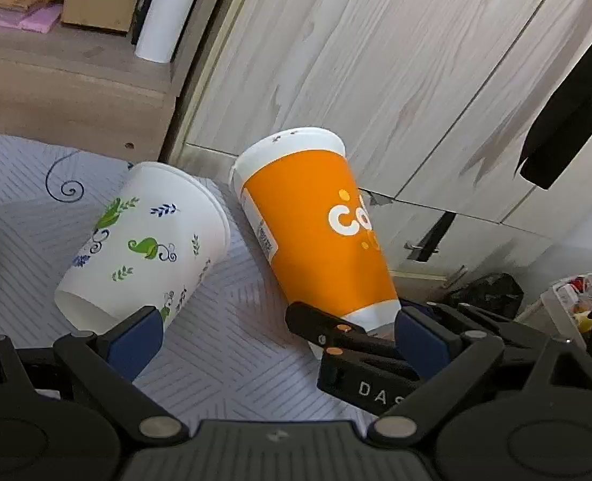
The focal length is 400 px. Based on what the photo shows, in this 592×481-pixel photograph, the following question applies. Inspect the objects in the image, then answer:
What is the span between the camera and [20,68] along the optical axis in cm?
40.2

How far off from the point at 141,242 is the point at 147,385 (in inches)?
2.96

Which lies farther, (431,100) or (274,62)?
(431,100)

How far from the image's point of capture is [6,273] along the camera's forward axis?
175 millimetres

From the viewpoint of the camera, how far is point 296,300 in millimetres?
238

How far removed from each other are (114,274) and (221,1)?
422mm

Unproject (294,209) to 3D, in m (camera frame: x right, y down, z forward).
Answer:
(-0.001, -0.018, 0.238)

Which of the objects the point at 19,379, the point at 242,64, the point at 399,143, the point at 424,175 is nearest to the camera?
the point at 19,379

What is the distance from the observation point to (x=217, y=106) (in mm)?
491

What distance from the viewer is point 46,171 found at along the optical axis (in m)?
0.229

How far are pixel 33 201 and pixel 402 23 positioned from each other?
0.454 metres

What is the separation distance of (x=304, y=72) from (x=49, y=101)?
350mm

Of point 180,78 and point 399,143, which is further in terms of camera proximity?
point 399,143

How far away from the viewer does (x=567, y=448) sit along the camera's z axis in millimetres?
48

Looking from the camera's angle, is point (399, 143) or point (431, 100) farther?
point (399, 143)

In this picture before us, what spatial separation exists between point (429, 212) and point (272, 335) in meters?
0.599

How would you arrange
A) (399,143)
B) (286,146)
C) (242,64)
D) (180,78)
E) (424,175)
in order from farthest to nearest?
(424,175)
(399,143)
(180,78)
(242,64)
(286,146)

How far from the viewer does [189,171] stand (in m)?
0.564

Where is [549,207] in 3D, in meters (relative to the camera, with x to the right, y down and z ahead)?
(0.664, -0.076, 0.893)

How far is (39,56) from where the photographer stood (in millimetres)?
422

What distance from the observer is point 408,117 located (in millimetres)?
561

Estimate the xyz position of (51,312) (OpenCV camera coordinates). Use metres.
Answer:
(-0.127, 0.040, 0.179)

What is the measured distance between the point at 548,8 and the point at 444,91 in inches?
8.90
